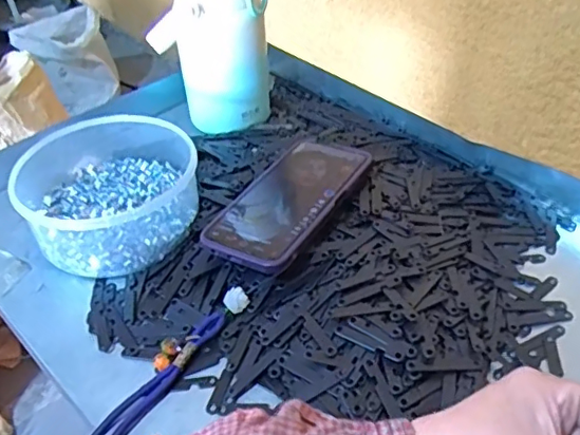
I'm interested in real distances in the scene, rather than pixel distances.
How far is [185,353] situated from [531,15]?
3.695 ft

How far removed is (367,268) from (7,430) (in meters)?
1.15

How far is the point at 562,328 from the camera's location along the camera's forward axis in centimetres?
43.7

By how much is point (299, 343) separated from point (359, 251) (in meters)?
0.09

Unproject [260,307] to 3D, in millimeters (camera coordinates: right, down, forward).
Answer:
(-22, 68, 452)

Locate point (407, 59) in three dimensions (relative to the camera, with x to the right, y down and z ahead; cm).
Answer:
(31.4, -42.3, 157.4)

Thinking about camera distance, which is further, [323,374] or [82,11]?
[82,11]

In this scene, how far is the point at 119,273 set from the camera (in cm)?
49.6

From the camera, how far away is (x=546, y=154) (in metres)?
1.35

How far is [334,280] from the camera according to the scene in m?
0.45

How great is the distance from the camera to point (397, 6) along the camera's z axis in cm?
150.3

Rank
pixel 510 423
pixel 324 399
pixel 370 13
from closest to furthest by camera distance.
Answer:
1. pixel 510 423
2. pixel 324 399
3. pixel 370 13

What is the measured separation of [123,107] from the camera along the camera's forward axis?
679 millimetres

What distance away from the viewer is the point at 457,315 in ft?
1.41

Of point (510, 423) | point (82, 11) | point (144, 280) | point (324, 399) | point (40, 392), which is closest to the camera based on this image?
point (510, 423)

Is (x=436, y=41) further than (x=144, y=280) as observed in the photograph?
Yes

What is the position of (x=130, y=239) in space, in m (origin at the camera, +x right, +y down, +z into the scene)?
(-0.130, 0.018, 0.496)

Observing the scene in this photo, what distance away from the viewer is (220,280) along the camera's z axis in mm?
477

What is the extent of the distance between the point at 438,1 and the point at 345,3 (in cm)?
30.6

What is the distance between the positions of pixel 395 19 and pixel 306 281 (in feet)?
4.06

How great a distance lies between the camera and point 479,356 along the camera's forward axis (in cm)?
40.9

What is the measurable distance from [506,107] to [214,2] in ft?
3.39

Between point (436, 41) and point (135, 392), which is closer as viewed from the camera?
point (135, 392)
